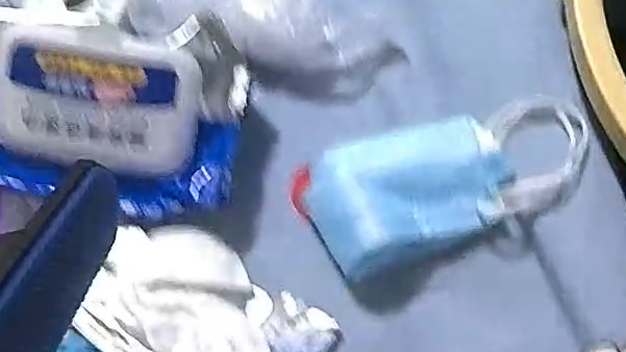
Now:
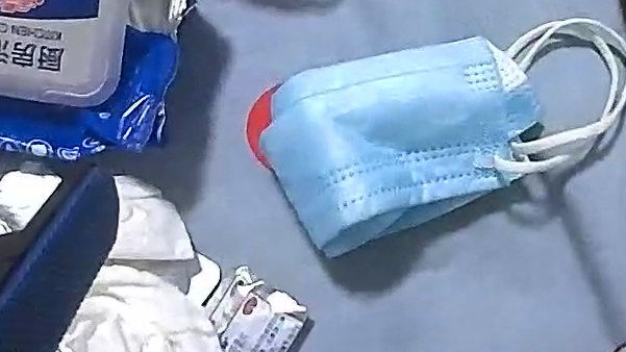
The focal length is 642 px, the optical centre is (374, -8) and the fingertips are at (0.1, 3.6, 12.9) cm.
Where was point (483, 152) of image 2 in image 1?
[469, 199]
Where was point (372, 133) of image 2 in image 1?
[384, 188]
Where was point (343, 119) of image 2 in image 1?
[362, 178]
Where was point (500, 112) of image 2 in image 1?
[481, 170]
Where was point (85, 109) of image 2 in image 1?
[166, 178]
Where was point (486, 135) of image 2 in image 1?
[471, 187]
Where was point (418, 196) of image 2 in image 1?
[420, 233]
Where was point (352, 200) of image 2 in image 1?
[371, 239]
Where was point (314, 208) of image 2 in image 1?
[343, 246]
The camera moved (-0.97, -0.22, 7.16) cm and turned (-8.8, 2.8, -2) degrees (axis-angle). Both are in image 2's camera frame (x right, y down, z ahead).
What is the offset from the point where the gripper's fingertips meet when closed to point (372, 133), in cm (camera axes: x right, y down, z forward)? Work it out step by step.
In image 1: (384, 188)
Lens distortion: too large to triangulate
Depth ≈ 18.1 cm
Right of the camera = (x - centre x) * depth / focal length = (372 - 374) * 18.1 / 642 = -0.1 cm
Down from the camera = (y - centre y) * depth / focal length = (133 - (-8)) * 18.1 / 642 = 4.0 cm
Offset = (right, down, depth) - fingertips = (-0.1, 4.0, 18.1) - (0.1, 3.6, 12.9) = (-0.2, 0.4, 5.2) cm
Between the fingers? no
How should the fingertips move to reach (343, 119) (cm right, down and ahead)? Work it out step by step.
In image 1: (362, 178)
Lens distortion: too large to triangulate
Depth ≈ 18.1 cm
Right of the camera = (x - centre x) * depth / focal length = (343 - 374) * 18.1 / 642 = -0.9 cm
Down from the camera = (y - centre y) * depth / focal length = (119 - (-8)) * 18.1 / 642 = 3.6 cm
Offset = (right, down, depth) - fingertips = (-0.9, 3.6, 18.1) - (0.1, 3.6, 12.9) = (-1.0, 0.0, 5.2) cm
Between the fingers? no
